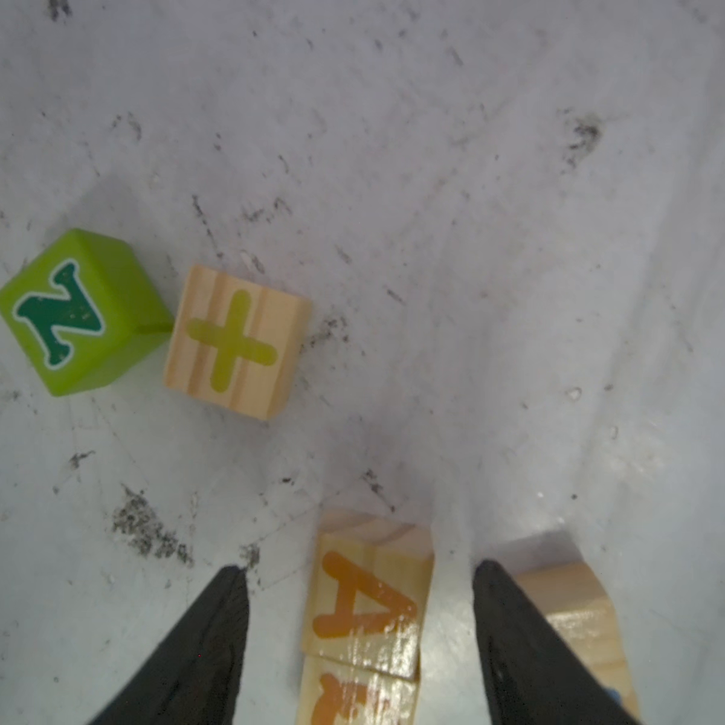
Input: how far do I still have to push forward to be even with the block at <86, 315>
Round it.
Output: Estimated 0.03m.
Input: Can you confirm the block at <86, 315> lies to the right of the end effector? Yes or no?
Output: no
